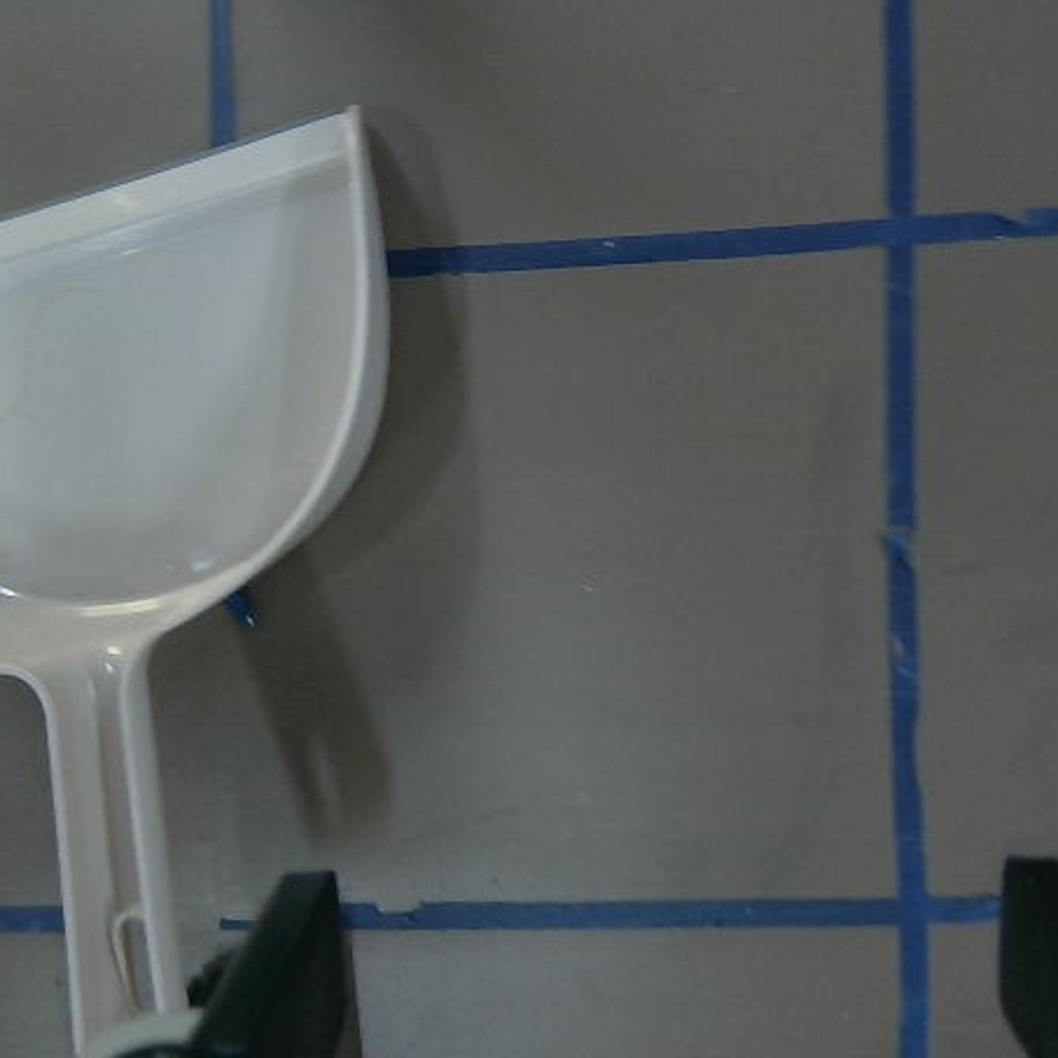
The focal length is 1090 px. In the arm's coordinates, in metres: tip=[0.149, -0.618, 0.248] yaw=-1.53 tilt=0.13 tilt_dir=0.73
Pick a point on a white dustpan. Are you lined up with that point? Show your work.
White dustpan: at (113, 428)
Going straight down, the gripper lands at: (671, 643)
Offset right in the image: about -0.213 m
Offset up in the image: about 0.086 m
Image right, in the arm's axes = (cos(yaw), sin(yaw)) = (cos(-1.53), sin(-1.53)) = (0.041, -0.999)
Image up, in the arm's axes = (-sin(yaw), cos(yaw)) = (0.999, 0.041)
Move = offset right * image right + offset up * image up = -0.213 * (0.041, -0.999) + 0.086 * (0.999, 0.041) = (0.077, 0.216) m
New position = tip + move = (0.149, -0.618) + (0.077, 0.216) = (0.226, -0.402) m
Length of the move = sqrt(0.077^2 + 0.216^2) = 0.229 m
Lined up (within 0.02 m)? 0.229 >= 0.02, so no
